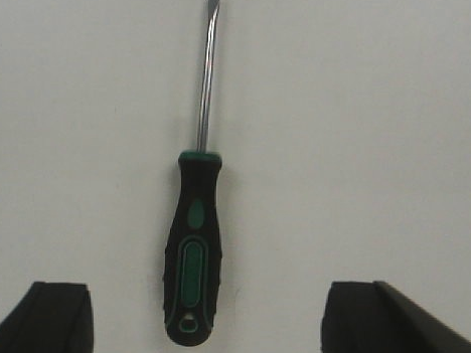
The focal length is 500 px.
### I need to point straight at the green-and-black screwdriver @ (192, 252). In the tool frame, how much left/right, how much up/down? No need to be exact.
8 mm to the left, 59 mm down

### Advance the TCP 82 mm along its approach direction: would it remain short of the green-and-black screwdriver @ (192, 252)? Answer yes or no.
Yes

